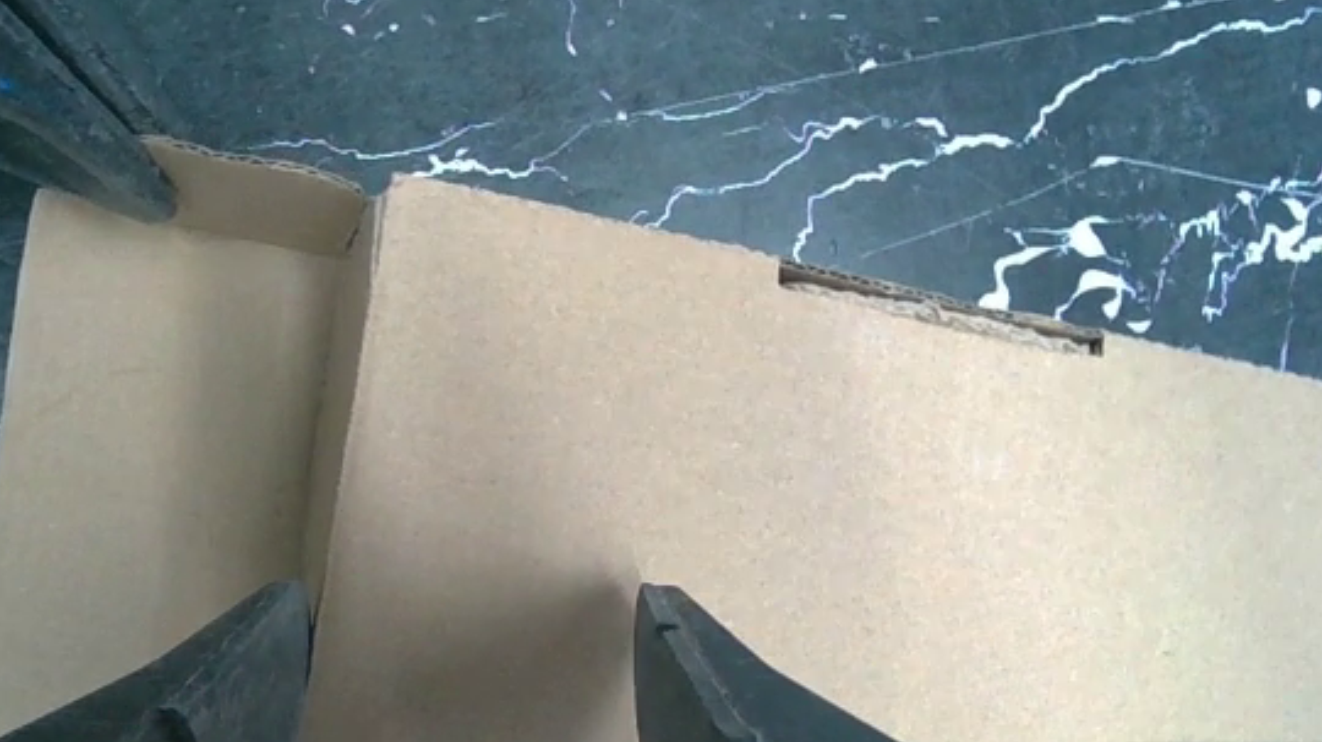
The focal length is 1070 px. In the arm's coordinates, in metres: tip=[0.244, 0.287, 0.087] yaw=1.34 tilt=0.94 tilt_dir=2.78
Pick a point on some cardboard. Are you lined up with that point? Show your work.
Cardboard: at (1012, 517)
Going straight down, the gripper lands at: (464, 606)
Error right in the image ≈ 0.087 m
Error up in the image ≈ 0.012 m
Image right, in the arm's axes = (cos(yaw), sin(yaw)) = (cos(1.34), sin(1.34)) = (0.229, 0.973)
Image up, in the arm's axes = (-sin(yaw), cos(yaw)) = (-0.973, 0.229)
Move = error right · image right + error up · image up = 0.087 · (0.229, 0.973) + 0.012 · (-0.973, 0.229) = (0.008, 0.087) m
New position = tip + move = (0.244, 0.287) + (0.008, 0.087) = (0.252, 0.374) m
Length of the move = √(0.008² + 0.087²) = 0.087 m
Lined up (within 0.02 m)? 0.087 ≥ 0.02, so no
